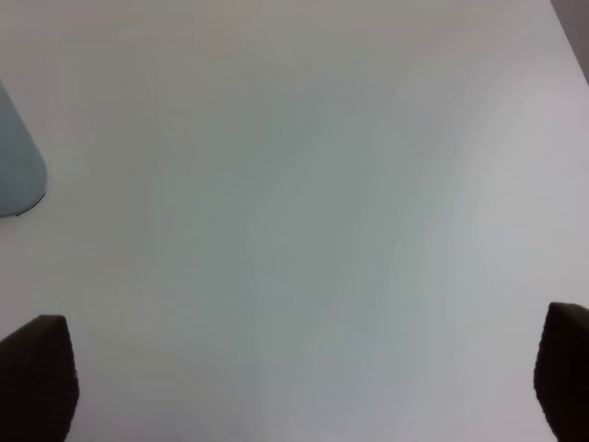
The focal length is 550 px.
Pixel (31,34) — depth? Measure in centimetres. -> Maybe 57.6 cm.
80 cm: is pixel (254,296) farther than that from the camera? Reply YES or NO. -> NO.
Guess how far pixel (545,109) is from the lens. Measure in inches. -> Looks like 21.2 in.
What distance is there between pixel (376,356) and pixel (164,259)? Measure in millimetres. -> Roughly 175 mm in a straight line.
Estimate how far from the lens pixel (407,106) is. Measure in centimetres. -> The camera is 53.8 cm from pixel (407,106).
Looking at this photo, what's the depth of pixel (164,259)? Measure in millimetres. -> It's 428 mm away.
